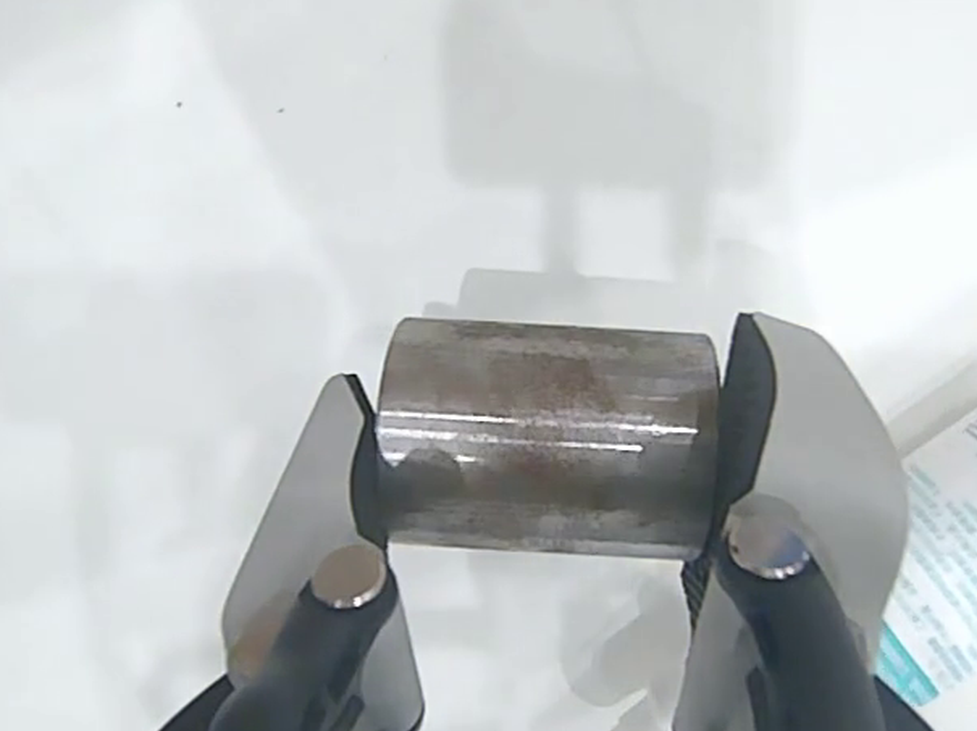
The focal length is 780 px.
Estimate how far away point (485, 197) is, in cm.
16.1
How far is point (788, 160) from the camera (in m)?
0.15
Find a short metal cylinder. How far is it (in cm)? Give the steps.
Location: (548, 459)
Opposite edges: (539, 550), (553, 326)
Apparent span = √((553 - 539)² + (550 - 326)²) = 224 px
True span ≈ 3.3 cm
Depth = focal length × true span / apparent span = 780 × 3.3 / 224 = 11.5 cm
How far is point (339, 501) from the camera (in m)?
0.10
